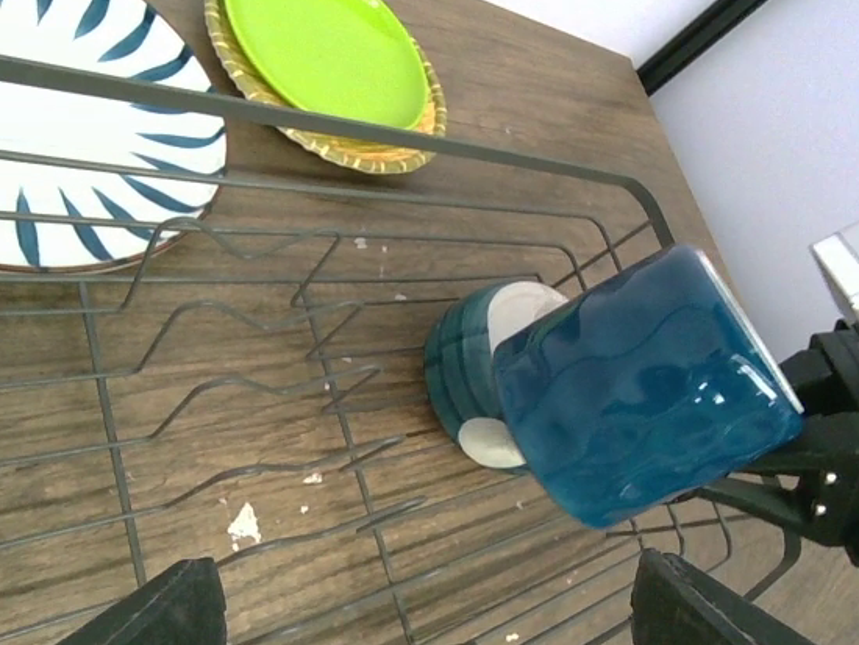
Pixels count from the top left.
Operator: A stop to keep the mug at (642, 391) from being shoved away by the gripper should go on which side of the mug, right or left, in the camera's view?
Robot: Right
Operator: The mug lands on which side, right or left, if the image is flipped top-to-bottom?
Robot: Right
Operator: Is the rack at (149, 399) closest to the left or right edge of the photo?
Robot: Left
